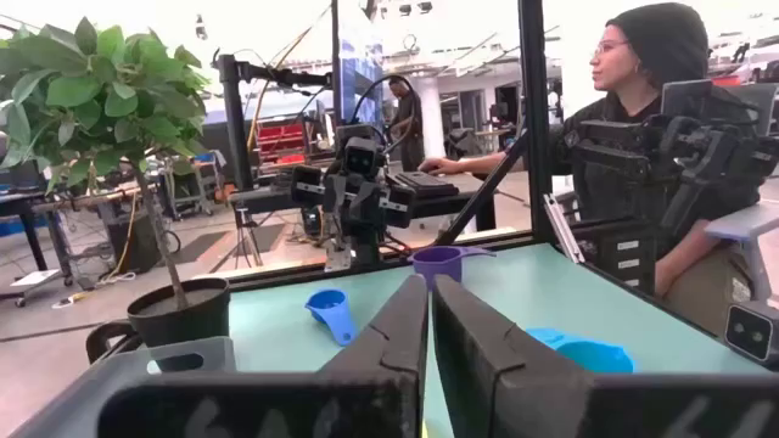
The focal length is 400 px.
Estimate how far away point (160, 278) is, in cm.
387.0
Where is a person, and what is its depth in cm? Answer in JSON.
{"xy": [618, 185], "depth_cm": 85.5}
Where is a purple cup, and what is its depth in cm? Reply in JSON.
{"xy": [437, 260], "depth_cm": 67.5}
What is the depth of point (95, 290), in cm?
382.6
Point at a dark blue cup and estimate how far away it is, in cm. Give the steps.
Pixel: (330, 309)
Edges: (324, 324), (348, 303)
Apparent span = √((348 - 324)² + (324 - 303)²) = 32 px
True span ≈ 4.5 cm
Depth = focal length · true span / apparent span = 400 · 4.5 / 32 = 56.2 cm
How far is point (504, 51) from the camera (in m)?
4.580
